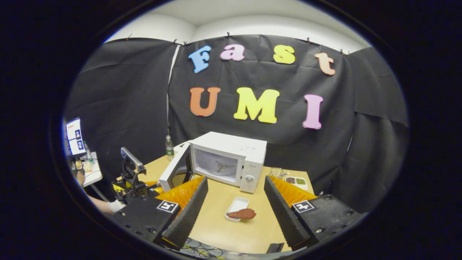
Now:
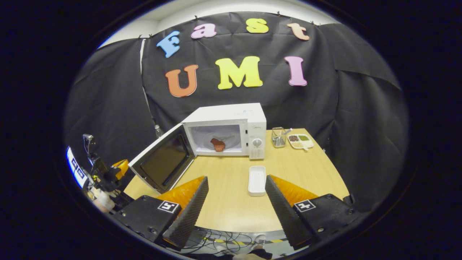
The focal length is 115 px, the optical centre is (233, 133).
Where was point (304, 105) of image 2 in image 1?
[313, 148]
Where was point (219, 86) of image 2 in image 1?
[235, 115]
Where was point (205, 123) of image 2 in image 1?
[209, 149]
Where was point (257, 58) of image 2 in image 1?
[277, 93]
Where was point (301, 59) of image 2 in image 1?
[321, 98]
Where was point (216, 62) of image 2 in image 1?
[238, 89]
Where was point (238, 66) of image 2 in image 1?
[257, 98]
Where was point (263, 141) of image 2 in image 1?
[256, 179]
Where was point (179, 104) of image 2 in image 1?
[195, 121]
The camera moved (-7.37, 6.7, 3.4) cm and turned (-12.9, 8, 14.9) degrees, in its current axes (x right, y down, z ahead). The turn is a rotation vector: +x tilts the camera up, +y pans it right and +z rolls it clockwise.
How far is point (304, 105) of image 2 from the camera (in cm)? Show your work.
Same point in image 1: (313, 148)
Lens distortion: too large to triangulate
Depth by eye: about 86.7 cm
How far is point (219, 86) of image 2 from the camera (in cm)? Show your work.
Same point in image 1: (235, 115)
Lens distortion: too large to triangulate
Depth by eye: about 91.0 cm
